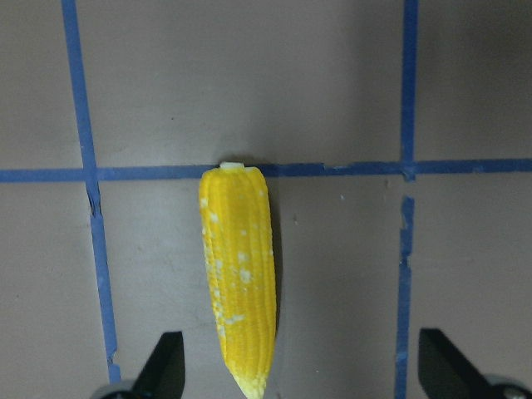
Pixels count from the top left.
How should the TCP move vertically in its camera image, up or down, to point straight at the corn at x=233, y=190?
Up.
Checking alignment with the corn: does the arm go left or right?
Left.
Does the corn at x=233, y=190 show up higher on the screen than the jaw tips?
Yes.
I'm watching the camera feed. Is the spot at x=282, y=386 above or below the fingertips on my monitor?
Below.
